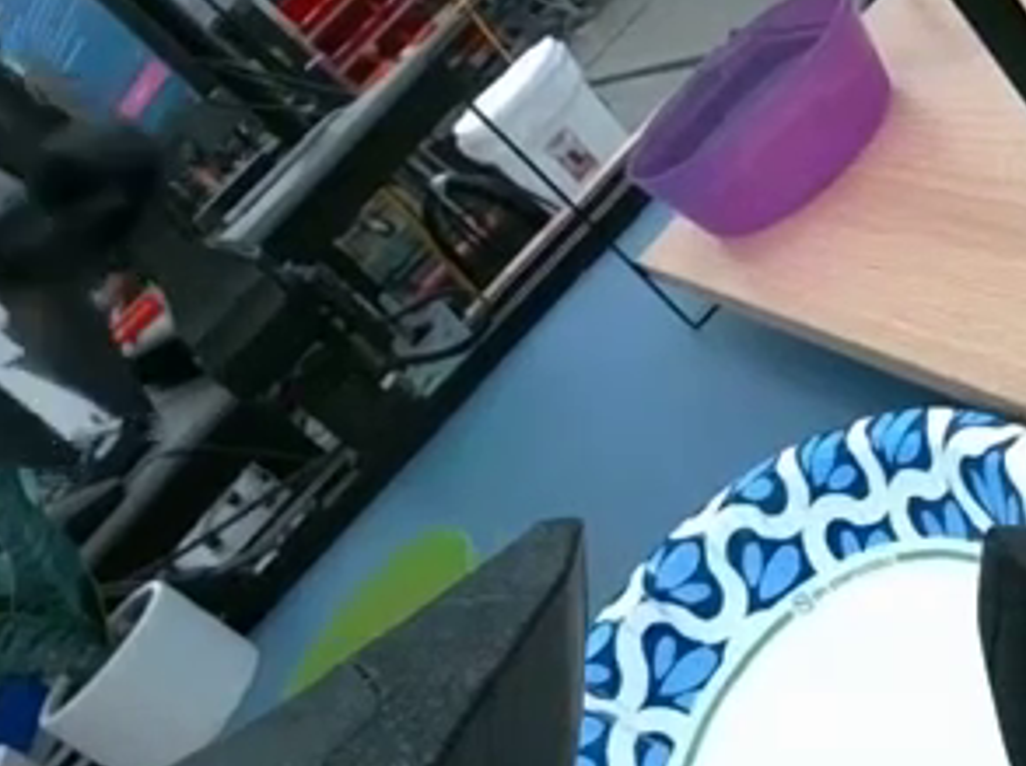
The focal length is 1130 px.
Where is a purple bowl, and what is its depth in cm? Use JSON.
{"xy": [758, 131], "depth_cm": 44.8}
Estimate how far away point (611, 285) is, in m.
0.723
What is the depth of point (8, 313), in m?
0.388
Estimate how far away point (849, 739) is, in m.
0.298
